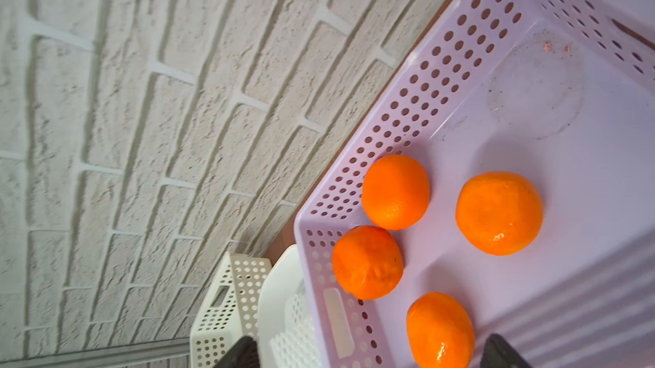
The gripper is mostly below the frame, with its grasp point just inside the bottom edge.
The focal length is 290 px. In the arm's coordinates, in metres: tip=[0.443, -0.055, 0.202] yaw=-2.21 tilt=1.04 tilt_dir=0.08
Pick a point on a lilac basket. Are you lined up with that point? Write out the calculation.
Lilac basket: pixel (566, 81)
Spot straight below the gripper: (562, 305)
Offset right in the picture ≈ 0.024 m
Offset up in the picture ≈ 0.161 m
Picture right, in the arm's axes = (cos(yaw), sin(yaw)) = (cos(-2.21), sin(-2.21)) = (-0.597, -0.803)
Picture up, in the arm's axes = (-sin(yaw), cos(yaw)) = (0.803, -0.597)
Move = offset right × picture right + offset up × picture up = 0.024 × (-0.597, -0.803) + 0.161 × (0.803, -0.597) = (0.115, -0.115) m
Goal = tip + move = (0.443, -0.055) + (0.115, -0.115) = (0.558, -0.170) m
Distance to move = √(0.115² + (-0.115)²) = 0.163 m
Lined up (within 0.02 m)? 0.163 ≥ 0.02, so no
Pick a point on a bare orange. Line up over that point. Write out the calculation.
Bare orange: pixel (395, 184)
Spot straight below the gripper: (562, 305)
Offset right in the picture ≈ -0.116 m
Offset up in the picture ≈ 0.098 m
Picture right, in the arm's axes = (cos(yaw), sin(yaw)) = (cos(-2.21), sin(-2.21)) = (-0.597, -0.803)
Picture up, in the arm's axes = (-sin(yaw), cos(yaw)) = (0.803, -0.597)
Move = offset right × picture right + offset up × picture up = -0.116 × (-0.597, -0.803) + 0.098 × (0.803, -0.597) = (0.148, 0.035) m
Goal = tip + move = (0.443, -0.055) + (0.148, 0.035) = (0.591, -0.020) m
Distance to move = √(0.148² + 0.035²) = 0.152 m
Lined up before moving (within 0.02 m)? 0.152 ≥ 0.02, so no
